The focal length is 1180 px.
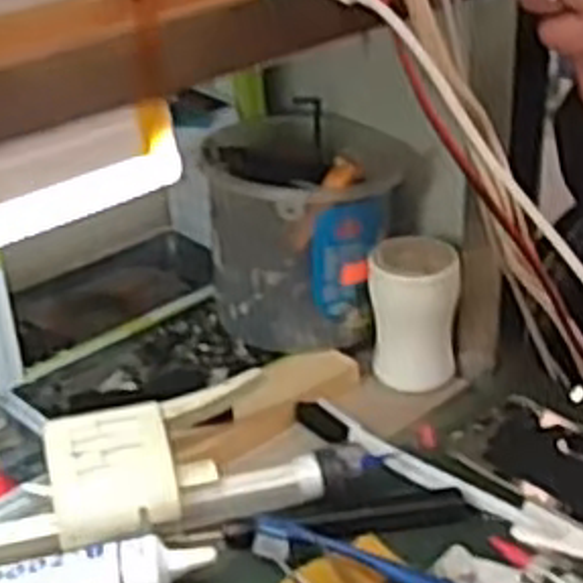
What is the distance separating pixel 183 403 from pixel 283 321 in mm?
118

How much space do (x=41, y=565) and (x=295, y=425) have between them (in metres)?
0.176

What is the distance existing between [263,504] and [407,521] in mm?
75

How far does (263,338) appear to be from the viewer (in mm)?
739

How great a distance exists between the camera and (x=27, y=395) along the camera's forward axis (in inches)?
28.49

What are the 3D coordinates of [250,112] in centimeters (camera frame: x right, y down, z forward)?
(-2.6, -11.6, 77.5)

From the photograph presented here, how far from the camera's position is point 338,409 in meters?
0.703

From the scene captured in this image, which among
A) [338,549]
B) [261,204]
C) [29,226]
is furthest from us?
[261,204]

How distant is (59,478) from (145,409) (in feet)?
0.198

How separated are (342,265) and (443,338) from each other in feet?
0.256

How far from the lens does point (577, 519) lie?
23.93 inches

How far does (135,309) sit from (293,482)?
255 mm

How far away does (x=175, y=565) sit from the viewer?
1.878 ft

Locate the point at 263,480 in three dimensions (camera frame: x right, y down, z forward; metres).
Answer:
(-0.014, 0.096, 0.606)

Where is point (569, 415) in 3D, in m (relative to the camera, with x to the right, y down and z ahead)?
(0.161, 0.072, 0.674)

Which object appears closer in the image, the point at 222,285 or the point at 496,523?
the point at 496,523

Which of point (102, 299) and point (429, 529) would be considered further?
point (102, 299)

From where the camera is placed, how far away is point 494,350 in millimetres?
707

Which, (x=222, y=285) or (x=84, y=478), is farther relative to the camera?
(x=222, y=285)

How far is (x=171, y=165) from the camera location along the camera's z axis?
481 millimetres

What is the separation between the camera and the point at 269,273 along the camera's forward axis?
712 mm

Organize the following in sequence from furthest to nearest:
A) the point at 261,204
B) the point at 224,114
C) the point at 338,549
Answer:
1. the point at 224,114
2. the point at 261,204
3. the point at 338,549

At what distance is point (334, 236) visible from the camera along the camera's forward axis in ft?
2.276
